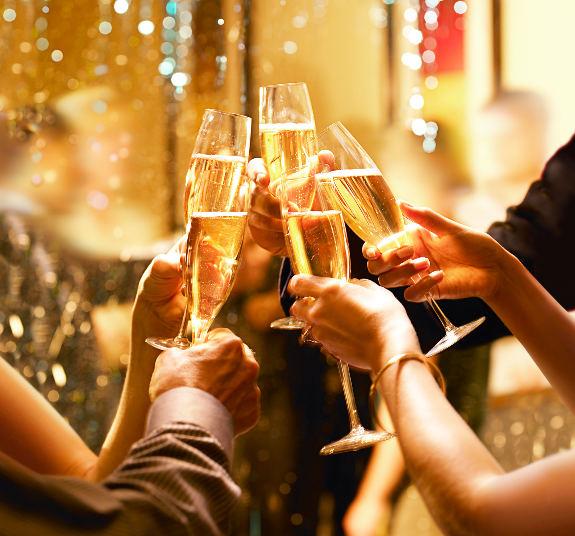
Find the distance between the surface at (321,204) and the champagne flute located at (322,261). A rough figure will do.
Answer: 5 centimetres
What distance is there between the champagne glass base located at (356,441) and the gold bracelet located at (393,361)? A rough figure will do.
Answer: 11 centimetres
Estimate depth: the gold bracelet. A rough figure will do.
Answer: 53 centimetres
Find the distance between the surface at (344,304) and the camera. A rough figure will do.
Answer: 57 centimetres
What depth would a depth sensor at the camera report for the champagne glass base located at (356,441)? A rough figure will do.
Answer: 61 centimetres
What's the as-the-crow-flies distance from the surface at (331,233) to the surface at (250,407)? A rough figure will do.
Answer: 15 centimetres
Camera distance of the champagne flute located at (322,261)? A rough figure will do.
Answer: 61 centimetres
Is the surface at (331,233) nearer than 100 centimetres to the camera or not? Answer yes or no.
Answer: Yes
